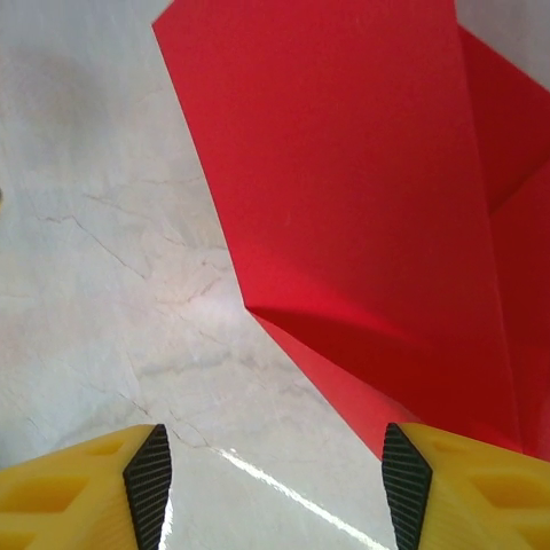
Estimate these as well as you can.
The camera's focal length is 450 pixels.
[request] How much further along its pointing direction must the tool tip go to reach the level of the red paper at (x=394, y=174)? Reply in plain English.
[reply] The along-axis distance from the fingertips to the red paper at (x=394, y=174) works out to 3.6 centimetres.
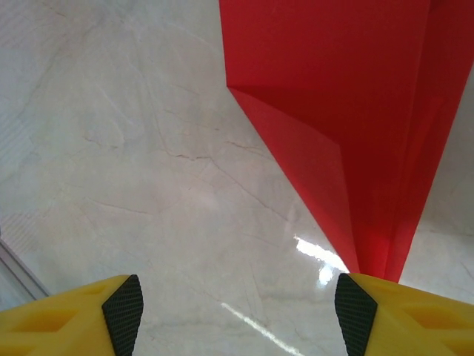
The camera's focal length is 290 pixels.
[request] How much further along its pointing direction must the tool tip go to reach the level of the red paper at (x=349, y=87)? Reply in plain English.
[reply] The along-axis distance from the fingertips to the red paper at (x=349, y=87) works out to 5.7 centimetres.
